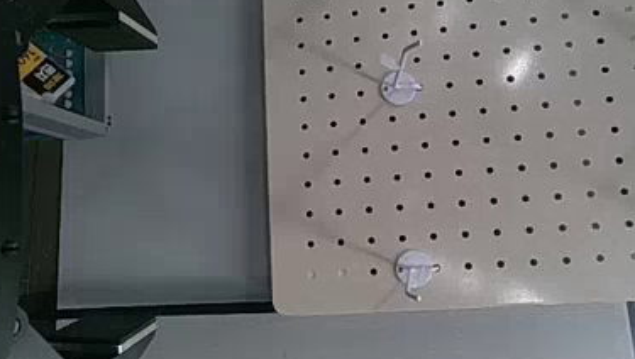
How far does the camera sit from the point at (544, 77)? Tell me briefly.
33.9 cm or so.
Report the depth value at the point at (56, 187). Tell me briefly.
43.5 cm or so.
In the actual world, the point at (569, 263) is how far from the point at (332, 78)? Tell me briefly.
Approximately 28.2 cm.
